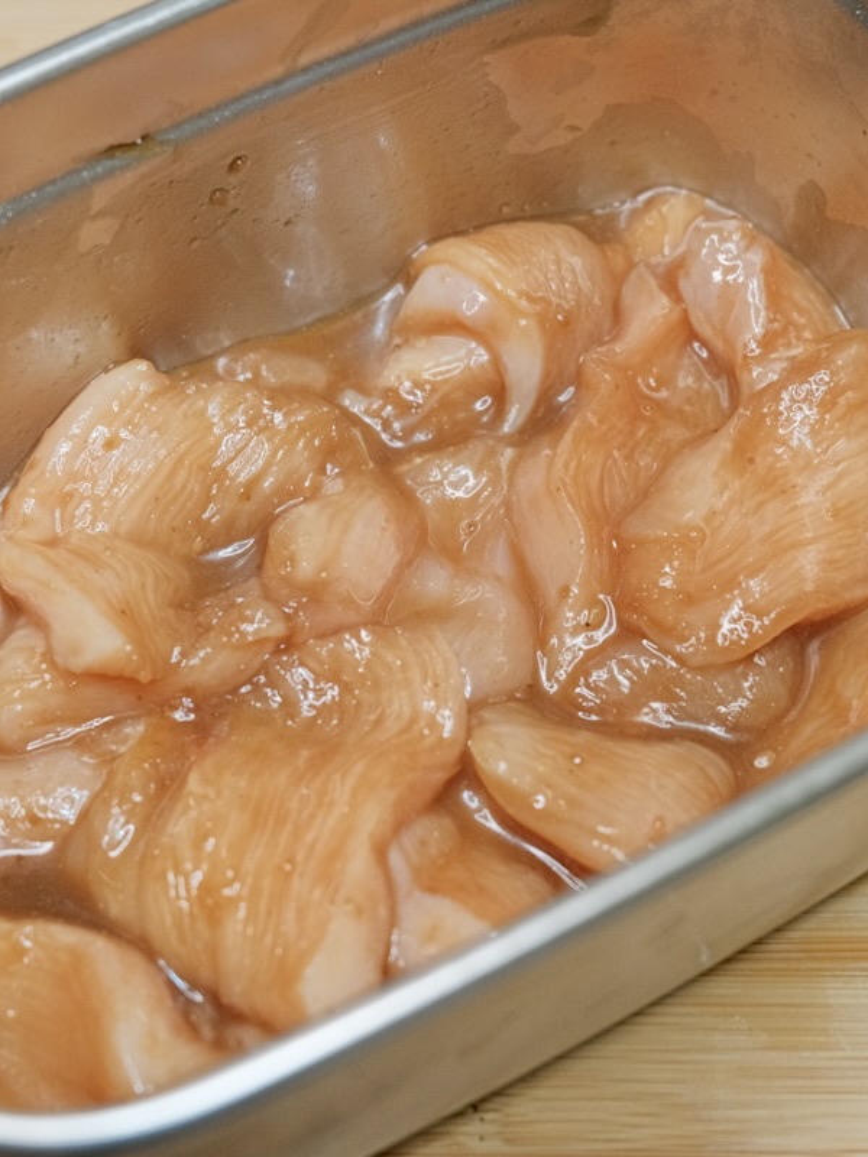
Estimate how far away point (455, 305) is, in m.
0.41
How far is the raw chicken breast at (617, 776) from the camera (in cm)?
39.0
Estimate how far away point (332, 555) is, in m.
0.40
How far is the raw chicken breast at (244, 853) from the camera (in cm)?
38.5
